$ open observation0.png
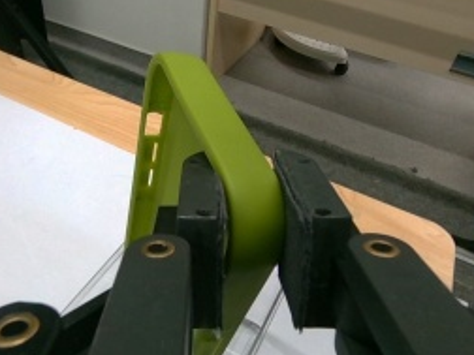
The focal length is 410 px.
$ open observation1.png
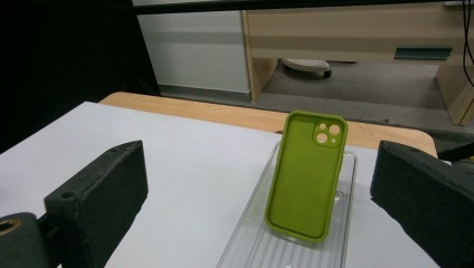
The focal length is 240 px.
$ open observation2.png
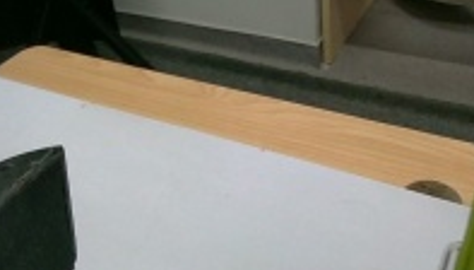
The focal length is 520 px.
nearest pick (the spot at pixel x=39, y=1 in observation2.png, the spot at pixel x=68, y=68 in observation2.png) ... the spot at pixel x=68, y=68 in observation2.png
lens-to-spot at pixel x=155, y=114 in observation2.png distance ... 56 cm
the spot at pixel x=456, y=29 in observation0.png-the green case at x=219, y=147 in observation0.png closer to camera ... the green case at x=219, y=147 in observation0.png
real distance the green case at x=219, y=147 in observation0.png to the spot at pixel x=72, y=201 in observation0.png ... 30 cm
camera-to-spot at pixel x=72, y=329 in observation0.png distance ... 6 cm
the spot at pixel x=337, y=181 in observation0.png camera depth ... 137 cm
